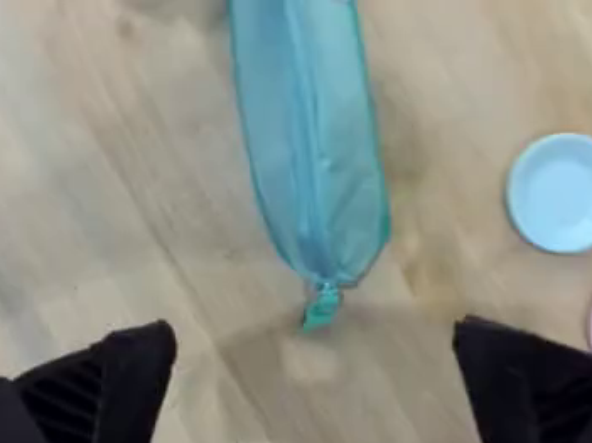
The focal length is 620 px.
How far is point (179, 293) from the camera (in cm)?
42.3
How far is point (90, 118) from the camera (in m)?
0.412
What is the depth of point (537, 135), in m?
0.422
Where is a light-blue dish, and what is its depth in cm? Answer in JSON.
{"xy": [567, 177], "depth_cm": 41.6}
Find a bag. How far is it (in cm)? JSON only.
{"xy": [297, 42], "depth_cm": 32.2}
